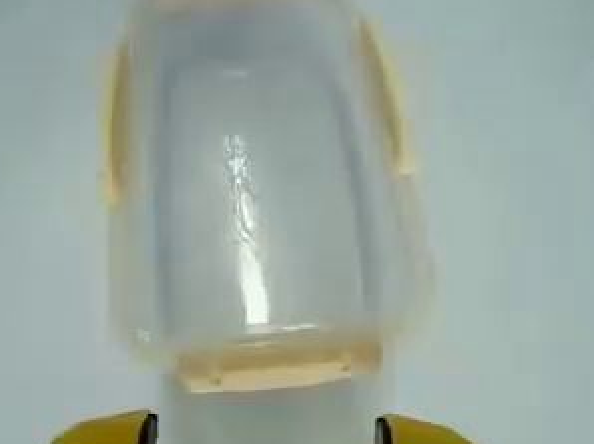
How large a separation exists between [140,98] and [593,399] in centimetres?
33.5

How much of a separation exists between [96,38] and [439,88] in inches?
9.52

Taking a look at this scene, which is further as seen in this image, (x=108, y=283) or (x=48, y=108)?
(x=48, y=108)

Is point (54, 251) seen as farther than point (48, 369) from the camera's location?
Yes

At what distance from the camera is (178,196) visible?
21.8 centimetres

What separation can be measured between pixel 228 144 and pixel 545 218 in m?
0.197

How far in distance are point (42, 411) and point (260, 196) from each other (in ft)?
0.541

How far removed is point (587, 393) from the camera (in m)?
0.191

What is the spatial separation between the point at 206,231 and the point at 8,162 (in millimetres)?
142

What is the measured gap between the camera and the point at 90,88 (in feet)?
0.791

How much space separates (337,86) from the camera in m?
0.249

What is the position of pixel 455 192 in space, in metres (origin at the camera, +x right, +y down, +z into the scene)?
(0.091, -0.017, 0.229)

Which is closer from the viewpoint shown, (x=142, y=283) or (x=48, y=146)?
(x=142, y=283)

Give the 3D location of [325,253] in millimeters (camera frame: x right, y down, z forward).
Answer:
(15, 16, 212)

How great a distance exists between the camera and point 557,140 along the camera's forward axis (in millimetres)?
248

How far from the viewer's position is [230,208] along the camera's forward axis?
0.217 metres

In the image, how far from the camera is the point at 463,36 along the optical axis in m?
0.275

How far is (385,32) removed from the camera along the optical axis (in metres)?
0.269

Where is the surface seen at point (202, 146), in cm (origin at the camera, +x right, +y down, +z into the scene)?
(-5.3, -4.3, 22.9)

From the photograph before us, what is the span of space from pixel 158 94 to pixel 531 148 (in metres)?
0.243

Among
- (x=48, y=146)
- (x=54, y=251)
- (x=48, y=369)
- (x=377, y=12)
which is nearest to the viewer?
(x=48, y=369)

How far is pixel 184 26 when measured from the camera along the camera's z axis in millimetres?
263

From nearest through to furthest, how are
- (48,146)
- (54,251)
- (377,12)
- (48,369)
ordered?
(48,369) < (54,251) < (48,146) < (377,12)
